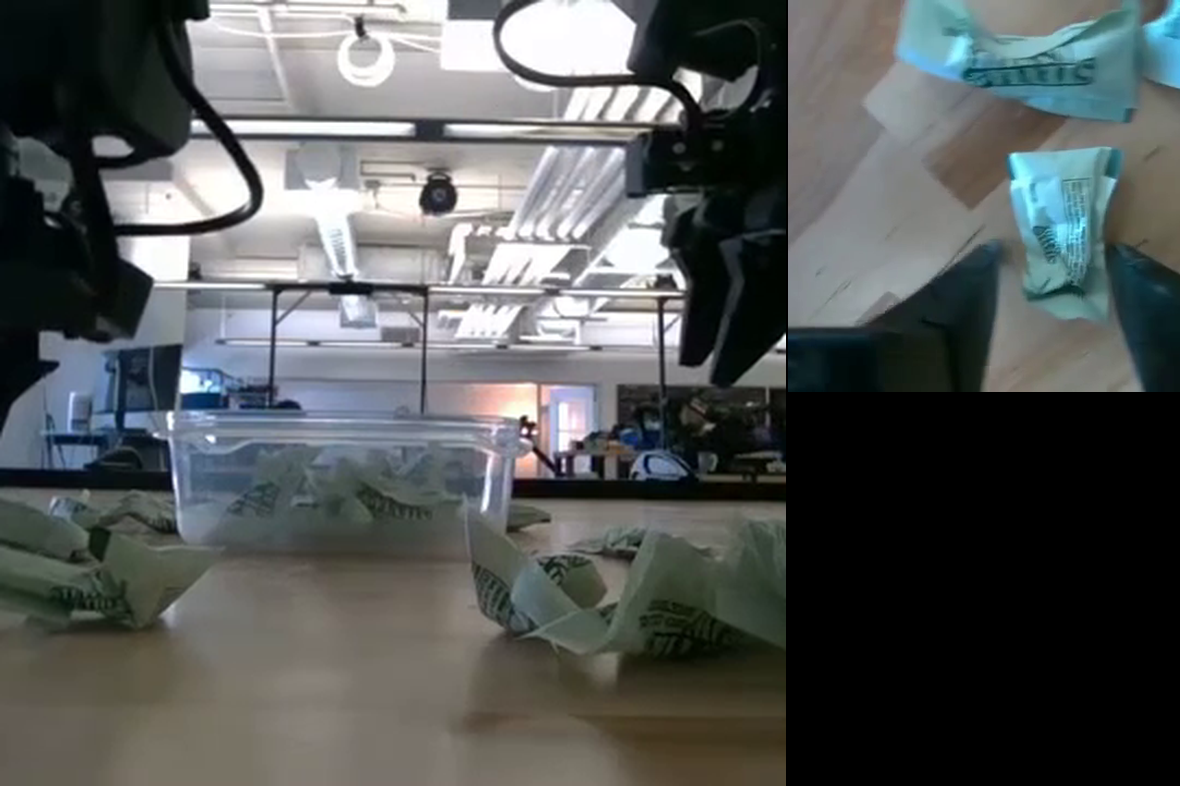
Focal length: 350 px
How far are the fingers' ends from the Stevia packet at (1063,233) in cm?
1.9 centimetres
